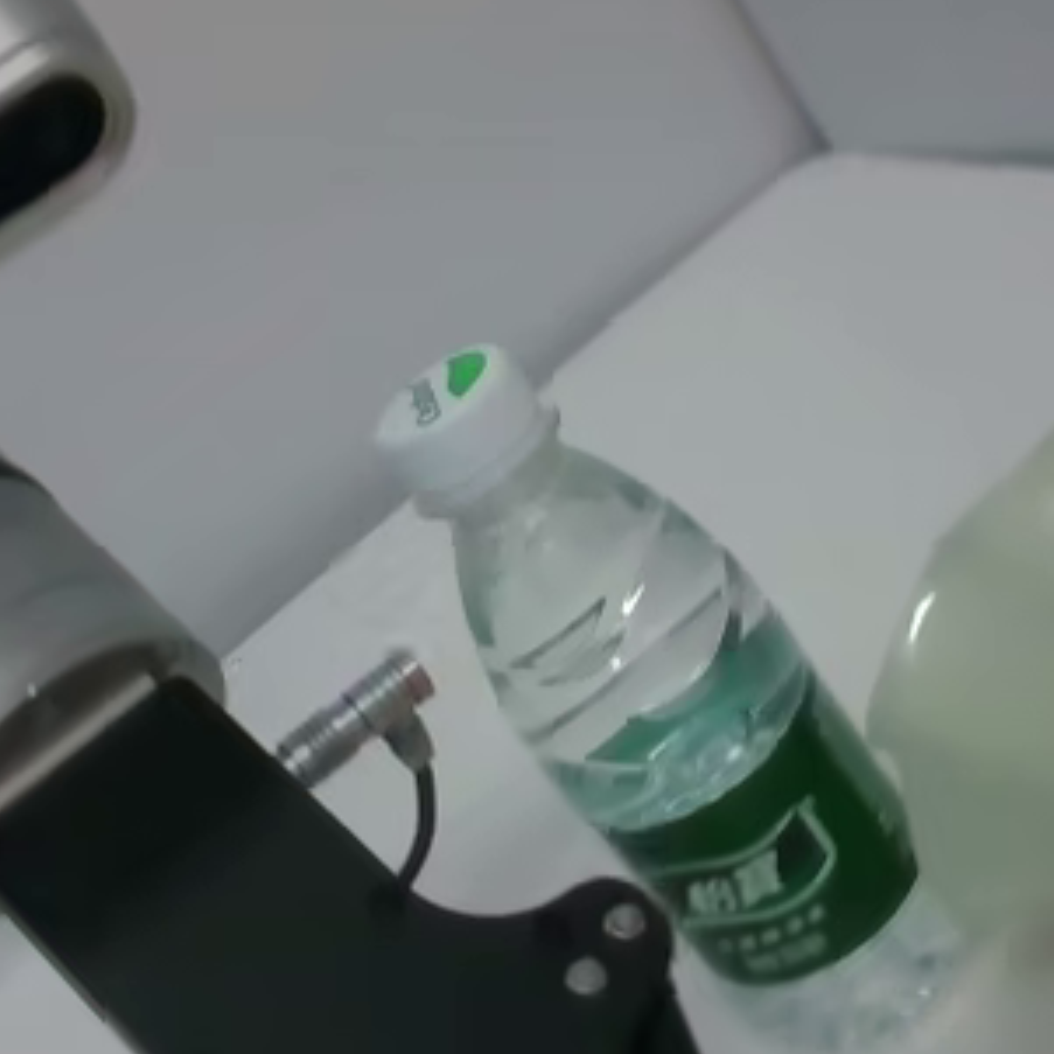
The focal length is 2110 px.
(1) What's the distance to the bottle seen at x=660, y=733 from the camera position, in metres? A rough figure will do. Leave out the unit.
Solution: 0.43
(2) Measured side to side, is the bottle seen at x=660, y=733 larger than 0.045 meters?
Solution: Yes.
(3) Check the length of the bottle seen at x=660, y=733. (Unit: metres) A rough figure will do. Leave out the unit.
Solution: 0.18
